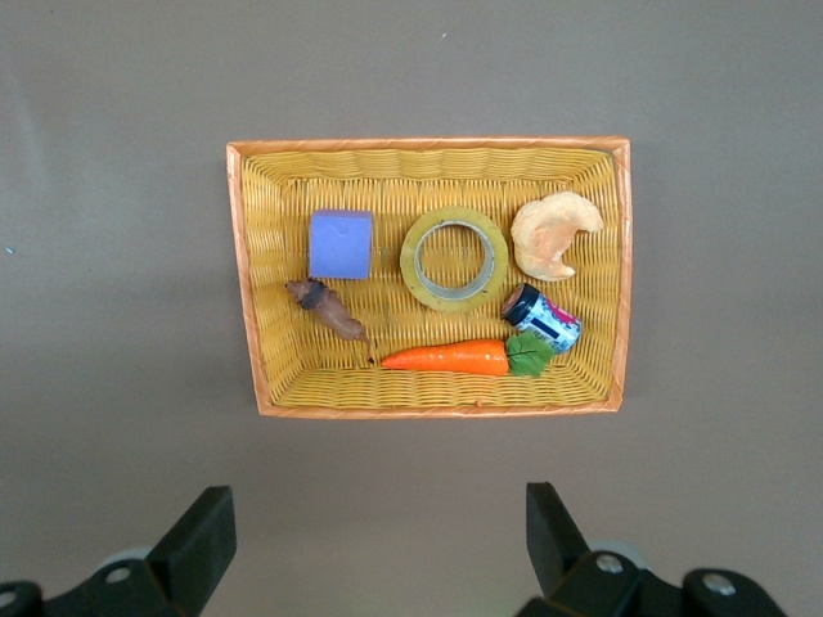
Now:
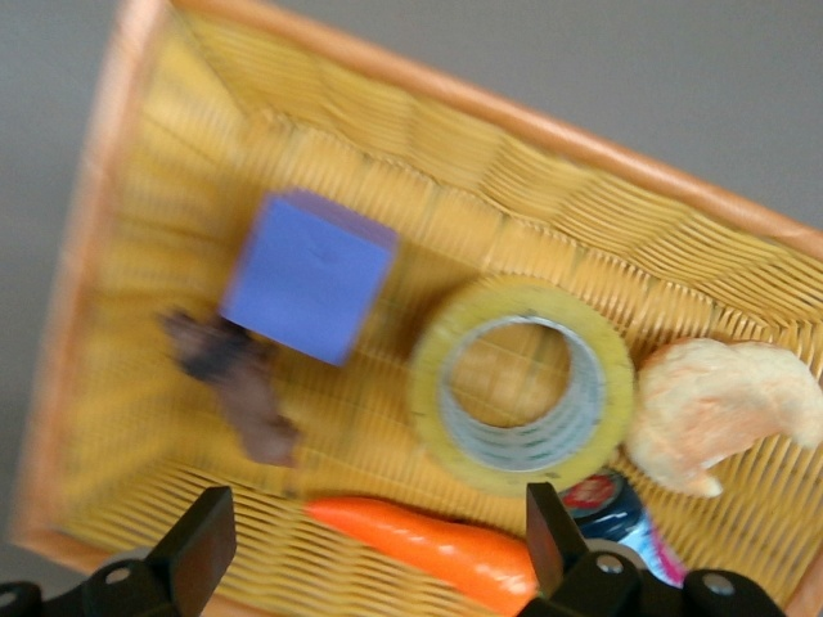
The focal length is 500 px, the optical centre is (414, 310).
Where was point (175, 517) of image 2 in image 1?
[323, 388]
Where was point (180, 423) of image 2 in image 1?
[305, 347]
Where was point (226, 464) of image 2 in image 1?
[334, 361]
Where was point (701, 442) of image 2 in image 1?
[546, 249]
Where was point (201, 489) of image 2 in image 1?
[328, 375]
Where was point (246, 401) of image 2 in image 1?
[334, 313]
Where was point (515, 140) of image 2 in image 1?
[401, 151]
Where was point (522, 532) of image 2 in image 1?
[494, 335]
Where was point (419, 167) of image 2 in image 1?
[369, 176]
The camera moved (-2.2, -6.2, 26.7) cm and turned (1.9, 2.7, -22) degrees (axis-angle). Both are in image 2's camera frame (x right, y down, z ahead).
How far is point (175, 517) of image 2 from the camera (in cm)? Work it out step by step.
In image 1: (323, 388)
Lens distortion: small
With the camera's turn undone = (323, 388) rotated by (-1.9, -2.7, 22) degrees = (272, 361)
Shift in y = 361 − 517 = -156 px
Pixels from centre = 361 − 310 = 51 px
Depth = (focal length × move down − pixels from centre × move ahead) ÷ shift = (500 × (-6.2) − 51 × 26.7) ÷ (-156) = (-3100 − 1361.7) ÷ (-156) = -4461.7 ÷ (-156) = 28.6 cm
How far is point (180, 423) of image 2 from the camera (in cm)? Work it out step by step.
In image 1: (305, 347)
Lens distortion: small
With the camera's turn undone = (305, 347) rotated by (-1.9, -2.7, 22) degrees = (271, 315)
Shift in y = 315 − 423 = -108 px
Pixels from centre = 315 − 310 = 5 px
Depth = (focal length × move down − pixels from centre × move ahead) ÷ shift = (500 × (-6.2) − 5 × 26.7) ÷ (-108) = (-3100 − 133.5) ÷ (-108) = -3233.5 ÷ (-108) = 29.9 cm
